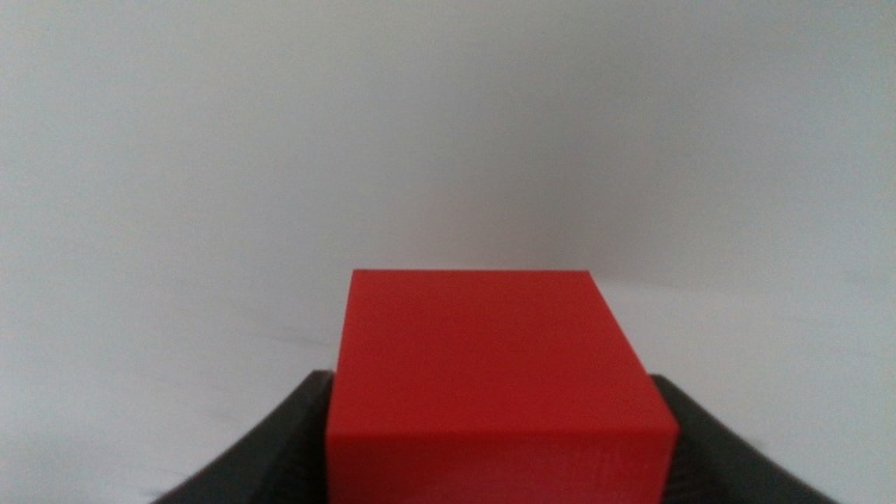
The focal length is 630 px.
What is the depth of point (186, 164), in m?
0.175
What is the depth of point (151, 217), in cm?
17.8
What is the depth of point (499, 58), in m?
0.169
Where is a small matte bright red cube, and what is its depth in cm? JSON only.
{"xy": [499, 406], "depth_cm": 8.9}
